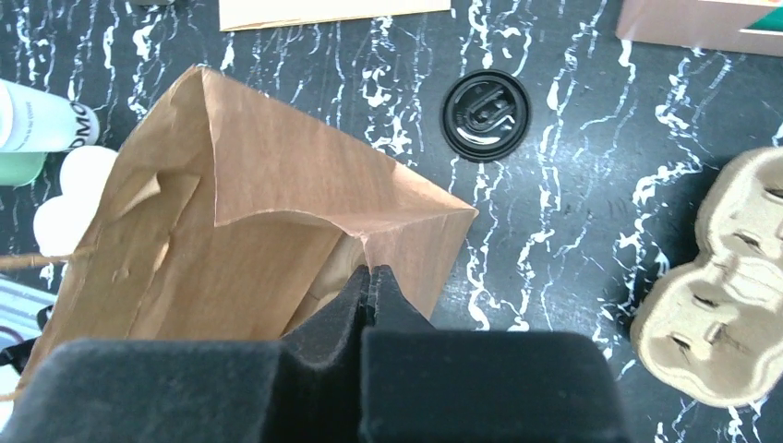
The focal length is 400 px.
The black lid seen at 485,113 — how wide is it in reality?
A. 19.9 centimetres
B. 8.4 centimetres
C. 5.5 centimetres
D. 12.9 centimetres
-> B
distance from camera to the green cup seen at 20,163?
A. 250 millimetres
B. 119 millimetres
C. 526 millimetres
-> C
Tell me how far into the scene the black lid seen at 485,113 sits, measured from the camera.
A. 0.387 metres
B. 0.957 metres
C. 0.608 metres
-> A
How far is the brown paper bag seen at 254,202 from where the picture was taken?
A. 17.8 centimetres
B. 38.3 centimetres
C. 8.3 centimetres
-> A
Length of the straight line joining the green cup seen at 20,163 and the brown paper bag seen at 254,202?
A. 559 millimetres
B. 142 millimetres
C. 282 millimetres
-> A
